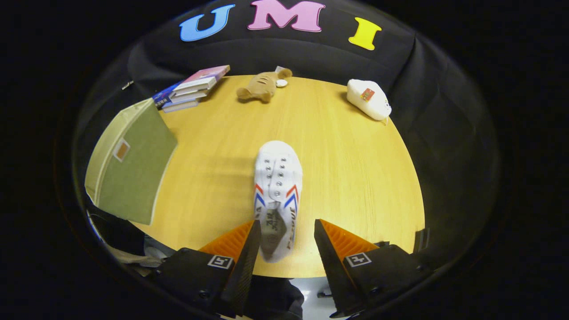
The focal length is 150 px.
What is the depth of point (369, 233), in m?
0.222
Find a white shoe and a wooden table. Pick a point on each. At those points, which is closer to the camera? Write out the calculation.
White shoe: pixel (278, 186), depth: about 22.4 cm
Wooden table: pixel (355, 178), depth: about 29.3 cm
Comparison: 22.4 < 29.3
Closer: white shoe
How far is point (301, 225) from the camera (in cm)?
23.2
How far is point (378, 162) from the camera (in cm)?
32.3
